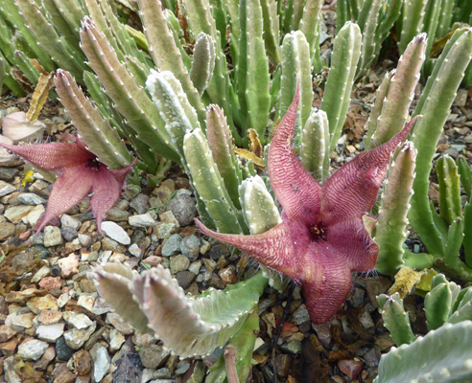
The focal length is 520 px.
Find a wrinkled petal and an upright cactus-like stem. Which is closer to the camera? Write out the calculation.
Wrinkled petal: pixel (292, 172), depth ≈ 46.0 cm
Upright cactus-like stem: pixel (127, 92), depth ≈ 51.0 cm
Comparison: 46.0 < 51.0
Answer: wrinkled petal
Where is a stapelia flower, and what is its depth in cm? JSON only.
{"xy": [318, 221], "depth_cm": 47.6}
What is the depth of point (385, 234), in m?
0.439
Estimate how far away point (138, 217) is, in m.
0.590
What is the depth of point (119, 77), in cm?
50.7
